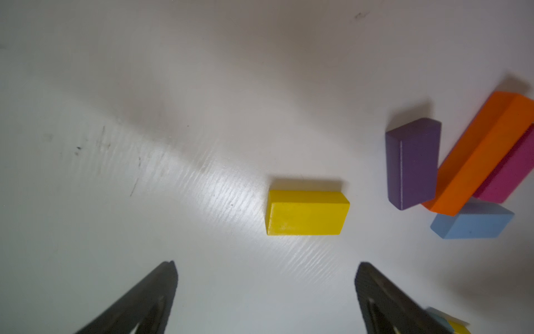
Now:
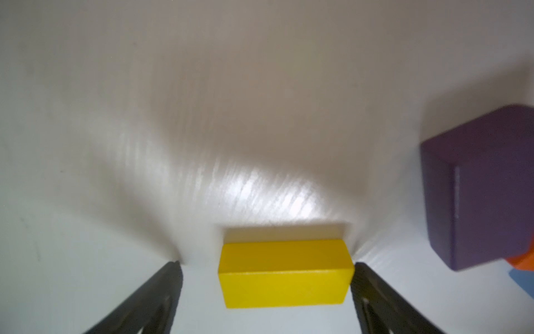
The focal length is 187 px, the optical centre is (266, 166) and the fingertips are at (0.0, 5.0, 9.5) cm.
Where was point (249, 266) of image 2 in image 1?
[290, 200]
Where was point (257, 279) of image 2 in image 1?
[293, 208]
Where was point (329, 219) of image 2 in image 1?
[334, 176]
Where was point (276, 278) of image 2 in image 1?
[305, 208]
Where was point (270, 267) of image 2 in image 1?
[302, 201]
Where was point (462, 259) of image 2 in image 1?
[404, 202]
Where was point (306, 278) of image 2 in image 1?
[322, 209]
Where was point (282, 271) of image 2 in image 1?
[309, 203]
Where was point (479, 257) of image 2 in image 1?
[412, 201]
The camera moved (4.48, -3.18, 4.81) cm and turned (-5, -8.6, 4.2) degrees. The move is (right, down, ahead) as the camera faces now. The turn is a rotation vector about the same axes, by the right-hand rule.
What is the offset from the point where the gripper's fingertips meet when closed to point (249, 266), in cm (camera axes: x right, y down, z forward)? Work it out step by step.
In image 1: (290, 200)
Lens distortion: small
Without the rotation = (290, 200) rotated by (5, 8.6, -4.2) degrees = (321, 181)
Disparity in y = 181 - 266 = -85 px
Pixels from centre = 181 - 166 = 15 px
Depth = (focal length · move down - pixels from centre · move ahead) / disparity = (187 · (-3.18) - 15 · 4.81) / (-85) = (-594.66 - 72.15) / (-85) = -666.81 / (-85) = 7.8 cm
Right of the camera ≈ -0.7 cm
Down from the camera ≈ 4.0 cm
Offset = (right, down, depth) - fingertips = (-0.7, 4.0, 7.8) - (0.0, 5.0, 9.5) = (-0.7, -1.0, -1.7) cm
Between the fingers? maybe
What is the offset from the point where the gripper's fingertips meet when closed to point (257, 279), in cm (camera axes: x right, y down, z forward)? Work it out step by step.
In image 1: (293, 208)
Lens distortion: small
Without the rotation = (293, 208) rotated by (5, 8.6, -4.2) degrees = (324, 189)
Disparity in y = 189 - 279 = -90 px
Pixels from centre = 189 - 166 = 23 px
Depth = (focal length · move down - pixels from centre · move ahead) / disparity = (187 · (-3.18) - 23 · 4.81) / (-90) = (-594.66 - 110.63) / (-90) = -705.29 / (-90) = 7.8 cm
Right of the camera ≈ -0.4 cm
Down from the camera ≈ 4.4 cm
Offset = (right, down, depth) - fingertips = (-0.4, 4.4, 7.8) - (0.0, 5.0, 9.5) = (-0.4, -0.6, -1.7) cm
Between the fingers? maybe
